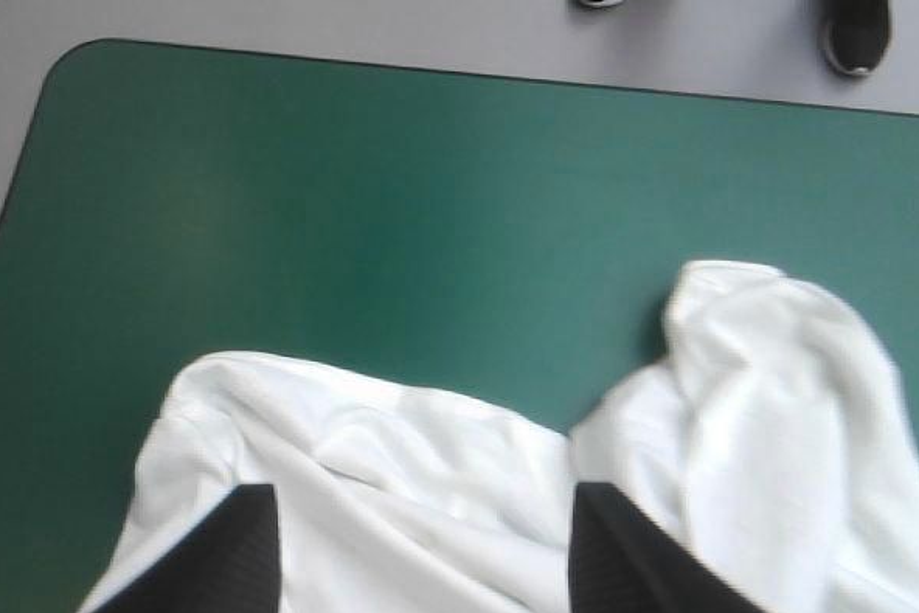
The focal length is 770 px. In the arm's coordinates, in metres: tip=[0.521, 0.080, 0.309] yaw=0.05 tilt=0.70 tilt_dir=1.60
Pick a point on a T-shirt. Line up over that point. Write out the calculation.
T-shirt: at (446, 528)
Spot straight below the gripper: (426, 576)
Error right in the picture ≈ 0.009 m
Error up in the picture ≈ 0.019 m
Picture right, in the arm's axes = (cos(yaw), sin(yaw)) = (cos(0.05), sin(0.05)) = (0.999, 0.050)
Picture up, in the arm's axes = (-sin(yaw), cos(yaw)) = (-0.050, 0.999)
Move = error right · picture right + error up · picture up = 0.009 · (0.999, 0.050) + 0.019 · (-0.050, 0.999) = (0.008, 0.019) m
Goal = tip + move = (0.521, 0.080) + (0.008, 0.019) = (0.529, 0.099) m
Distance to move = √(0.008² + 0.019²) = 0.021 m
Lined up before the move (within 0.02 m)? 0.021 ≥ 0.02, so no
